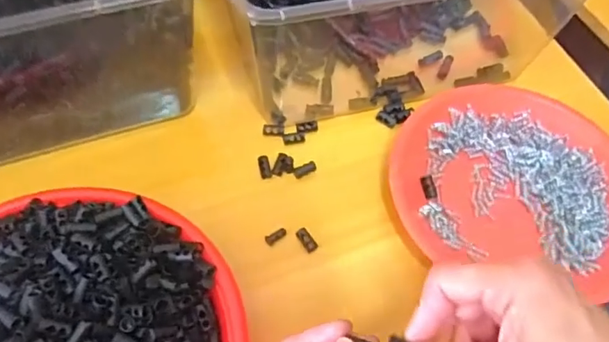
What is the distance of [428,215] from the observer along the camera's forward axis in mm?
391

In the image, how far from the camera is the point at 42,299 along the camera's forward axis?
0.305 meters

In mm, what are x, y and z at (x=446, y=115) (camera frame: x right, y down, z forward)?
(121, -47, 434)

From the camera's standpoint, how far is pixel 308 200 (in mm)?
405

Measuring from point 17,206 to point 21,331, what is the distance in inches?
4.08

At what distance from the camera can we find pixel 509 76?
47.8 centimetres

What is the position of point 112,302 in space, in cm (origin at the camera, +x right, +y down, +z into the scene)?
(-11.8, 8.1, 31.4)

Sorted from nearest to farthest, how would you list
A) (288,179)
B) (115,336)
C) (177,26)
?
(115,336), (177,26), (288,179)

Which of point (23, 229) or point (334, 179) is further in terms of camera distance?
point (334, 179)

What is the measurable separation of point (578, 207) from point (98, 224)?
35.6 cm

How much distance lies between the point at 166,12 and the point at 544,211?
1.065 feet

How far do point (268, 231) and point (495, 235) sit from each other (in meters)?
0.175

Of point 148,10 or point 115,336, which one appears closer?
point 115,336

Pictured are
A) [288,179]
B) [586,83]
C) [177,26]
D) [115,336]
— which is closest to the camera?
[115,336]

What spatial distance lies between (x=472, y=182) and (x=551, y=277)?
189 millimetres

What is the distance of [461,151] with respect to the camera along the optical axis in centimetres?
43.1

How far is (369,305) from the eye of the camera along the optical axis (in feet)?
1.219

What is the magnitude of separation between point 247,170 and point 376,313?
150 millimetres

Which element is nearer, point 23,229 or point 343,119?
point 23,229

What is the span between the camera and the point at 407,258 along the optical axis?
1.266 feet

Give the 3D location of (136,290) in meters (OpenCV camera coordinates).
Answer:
(-0.107, 0.076, 0.323)

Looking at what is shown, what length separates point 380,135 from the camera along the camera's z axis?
0.439 meters

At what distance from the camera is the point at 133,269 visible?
0.330 metres
